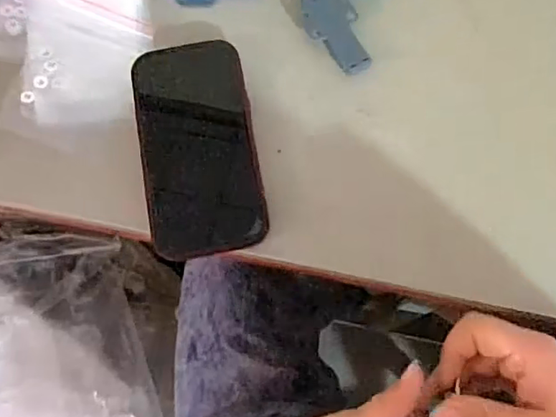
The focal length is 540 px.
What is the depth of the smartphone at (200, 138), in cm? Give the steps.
Edges: (177, 45), (214, 253)
Physical size across the line of sight ≈ 15.5 cm
Size in the image = √((214 - 177)² + (253 - 45)²) = 211 px
Distance from the camera = focal length · physical size / size in the image = 540 · 15.5 / 211 = 39.7 cm
